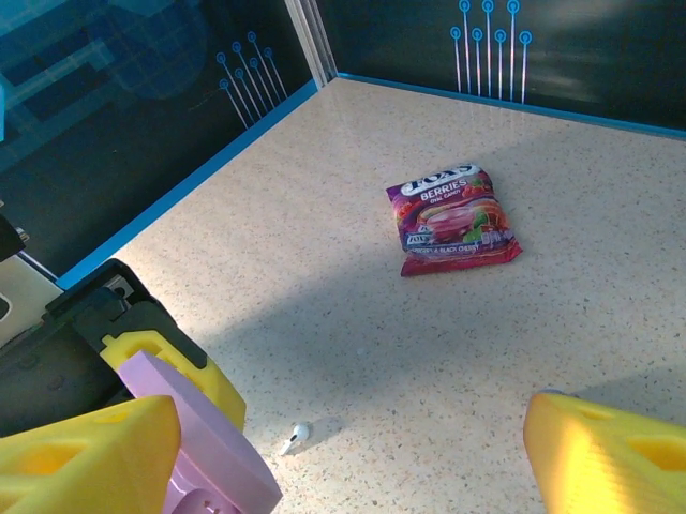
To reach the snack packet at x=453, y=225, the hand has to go right.
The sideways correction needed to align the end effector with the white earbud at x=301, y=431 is four centimetres to the left.
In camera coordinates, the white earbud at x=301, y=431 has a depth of thirty-eight centimetres.
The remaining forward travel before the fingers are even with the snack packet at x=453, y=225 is thirty-five centimetres.
